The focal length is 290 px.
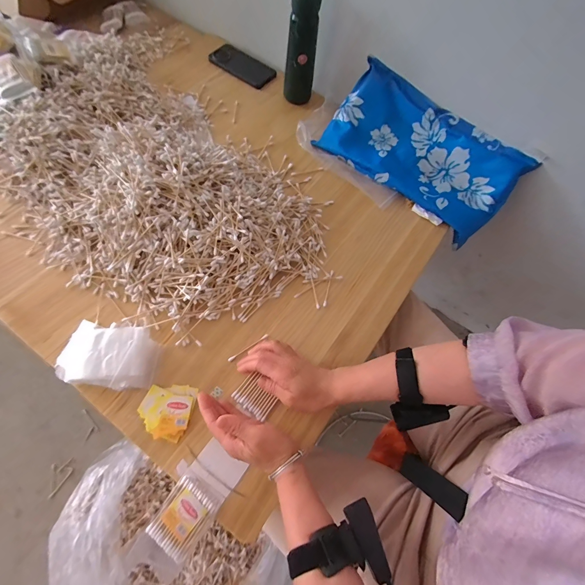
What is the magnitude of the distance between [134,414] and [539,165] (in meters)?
0.707

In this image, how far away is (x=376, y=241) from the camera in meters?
0.521

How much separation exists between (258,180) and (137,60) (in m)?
0.429

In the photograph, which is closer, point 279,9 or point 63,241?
point 63,241

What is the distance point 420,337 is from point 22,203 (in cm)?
69.9

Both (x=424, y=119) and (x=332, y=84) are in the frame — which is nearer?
(x=424, y=119)

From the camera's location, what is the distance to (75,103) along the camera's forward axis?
21.27 inches

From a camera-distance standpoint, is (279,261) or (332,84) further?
(332,84)

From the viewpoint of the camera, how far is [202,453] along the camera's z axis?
388 mm

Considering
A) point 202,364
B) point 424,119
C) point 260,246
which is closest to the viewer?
point 202,364

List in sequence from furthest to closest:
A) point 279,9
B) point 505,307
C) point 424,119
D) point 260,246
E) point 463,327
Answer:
point 463,327 → point 505,307 → point 279,9 → point 424,119 → point 260,246

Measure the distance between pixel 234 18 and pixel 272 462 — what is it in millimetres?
880

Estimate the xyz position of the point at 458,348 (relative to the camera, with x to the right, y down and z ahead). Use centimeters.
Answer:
(18.5, 6.2, 32.6)

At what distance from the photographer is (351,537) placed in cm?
30.8

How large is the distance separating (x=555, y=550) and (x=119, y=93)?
0.835 m

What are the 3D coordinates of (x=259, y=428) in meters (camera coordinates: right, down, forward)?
(-0.038, 0.156, 0.334)

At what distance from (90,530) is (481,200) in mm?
948

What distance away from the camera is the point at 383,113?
1.781 feet

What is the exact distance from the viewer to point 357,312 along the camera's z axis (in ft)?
1.557

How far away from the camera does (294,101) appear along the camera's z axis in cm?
63.1

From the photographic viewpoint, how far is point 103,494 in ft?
1.947

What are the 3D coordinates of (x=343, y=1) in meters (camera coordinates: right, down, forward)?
(0.090, -0.512, 0.514)

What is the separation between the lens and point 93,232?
1.545ft
